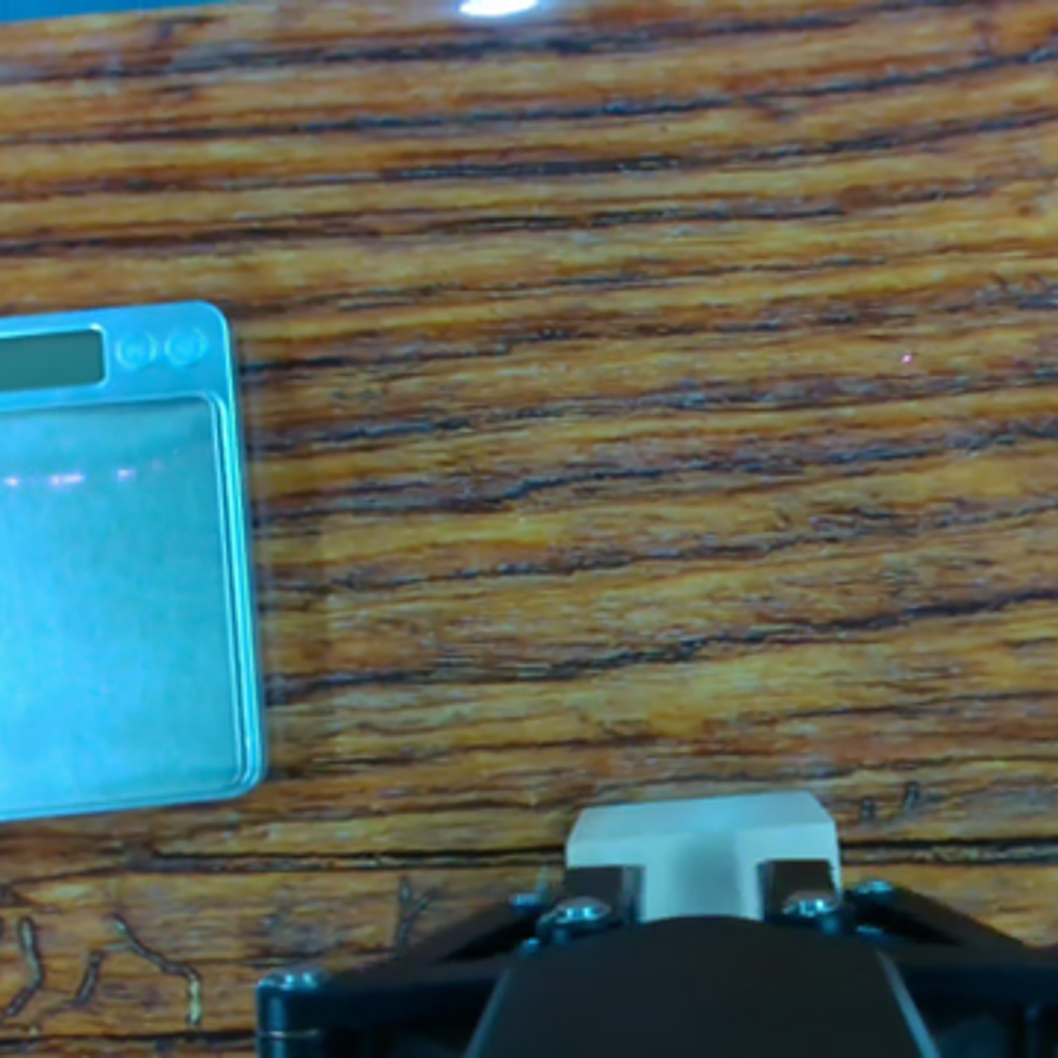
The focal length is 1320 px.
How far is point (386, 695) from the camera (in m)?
0.346
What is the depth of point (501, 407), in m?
0.352
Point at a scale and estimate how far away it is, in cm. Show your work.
Position in the image: (36, 603)
Edge pixels: (12, 317), (51, 815)
Size in the image = sqrt((51 - 12)^2 + (815 - 317)^2) = 500 px
Actual size: about 12.6 cm
Distance = focal length * actual size / size in the image = 1320 * 12.6 / 500 = 33.3 cm
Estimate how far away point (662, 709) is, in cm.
34.8
